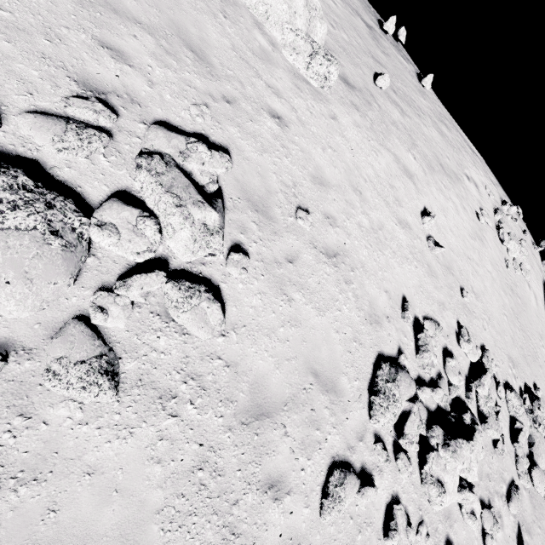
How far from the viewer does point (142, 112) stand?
511 cm

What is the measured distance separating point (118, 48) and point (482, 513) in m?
14.7

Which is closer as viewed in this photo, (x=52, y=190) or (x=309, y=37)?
(x=52, y=190)

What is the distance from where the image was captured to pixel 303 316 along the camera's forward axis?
5961mm

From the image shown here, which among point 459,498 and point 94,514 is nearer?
point 94,514

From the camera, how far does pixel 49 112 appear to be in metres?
4.15

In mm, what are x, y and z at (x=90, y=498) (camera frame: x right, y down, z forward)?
(-2095, 2606, 3141)

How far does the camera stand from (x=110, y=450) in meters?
3.37

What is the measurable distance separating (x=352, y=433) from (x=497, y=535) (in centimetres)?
687

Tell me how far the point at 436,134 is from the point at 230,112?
44.9ft

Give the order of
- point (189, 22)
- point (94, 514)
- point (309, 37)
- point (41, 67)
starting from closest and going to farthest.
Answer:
point (94, 514) < point (41, 67) < point (189, 22) < point (309, 37)

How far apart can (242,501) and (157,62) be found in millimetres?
8231

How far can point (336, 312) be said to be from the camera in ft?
21.8

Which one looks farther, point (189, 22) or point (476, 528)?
point (476, 528)

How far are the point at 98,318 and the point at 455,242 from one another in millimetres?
13913

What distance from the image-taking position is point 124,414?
3.57 meters

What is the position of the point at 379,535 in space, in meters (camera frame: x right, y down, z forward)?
(2.15, 5.29, 5.48)

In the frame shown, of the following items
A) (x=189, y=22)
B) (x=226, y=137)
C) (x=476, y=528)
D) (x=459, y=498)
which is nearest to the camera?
(x=226, y=137)

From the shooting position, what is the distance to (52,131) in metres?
3.97

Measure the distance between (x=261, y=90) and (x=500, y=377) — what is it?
14020 mm

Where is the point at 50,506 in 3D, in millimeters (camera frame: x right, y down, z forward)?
(-2391, 2520, 2938)

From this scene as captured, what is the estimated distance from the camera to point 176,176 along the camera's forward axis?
4617mm

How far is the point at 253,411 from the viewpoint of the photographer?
463 cm
